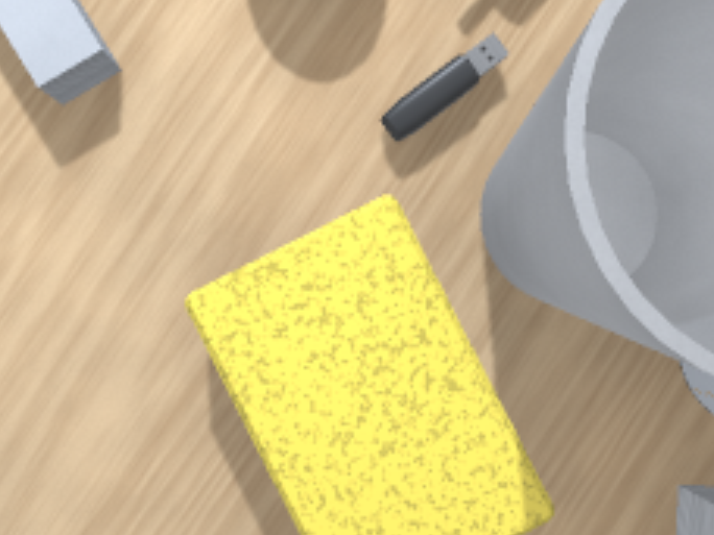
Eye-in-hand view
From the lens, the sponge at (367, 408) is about 168 millimeters away.
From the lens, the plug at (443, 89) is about 192 millimeters away.
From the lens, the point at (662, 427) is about 205 millimeters away.
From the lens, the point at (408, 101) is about 192 millimeters away.
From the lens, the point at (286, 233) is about 200 millimeters away.
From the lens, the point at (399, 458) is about 168 millimeters away.
